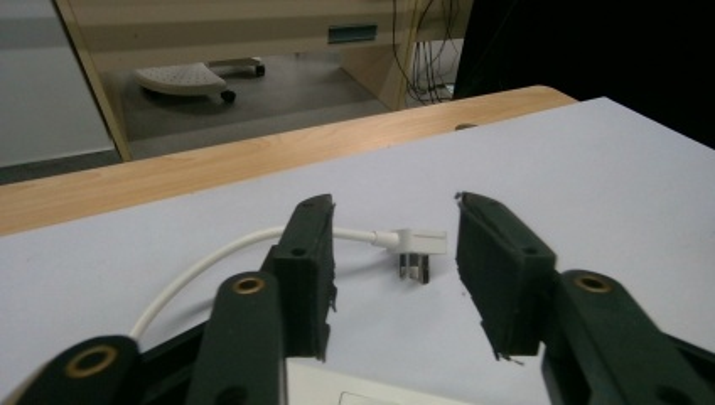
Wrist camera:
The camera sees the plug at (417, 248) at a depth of 24.6 centimetres.
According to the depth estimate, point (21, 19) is 96.3 centimetres from the camera.
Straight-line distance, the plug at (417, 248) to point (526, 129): 29.4 centimetres.
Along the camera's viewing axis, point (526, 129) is 45.3 centimetres out.
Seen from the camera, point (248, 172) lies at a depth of 37.2 centimetres.
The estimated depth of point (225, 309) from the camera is 6.4 centimetres.
